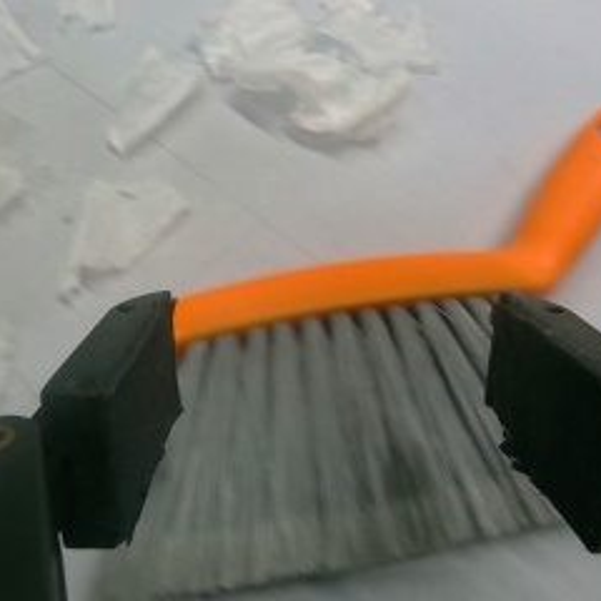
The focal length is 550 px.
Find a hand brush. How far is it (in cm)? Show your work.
Pixel: (334, 469)
Edges: (341, 266), (465, 540)
Span in pixels = √((465 - 341)² + (540 - 266)²) = 301 px
Physical span ≈ 7.6 cm
Depth = focal length × physical span / span in pixels = 550 × 7.6 / 301 = 13.9 cm
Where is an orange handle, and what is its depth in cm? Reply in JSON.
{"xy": [376, 281], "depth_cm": 15.3}
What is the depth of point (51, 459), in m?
0.067
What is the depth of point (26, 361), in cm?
15.7
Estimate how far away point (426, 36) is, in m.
0.251
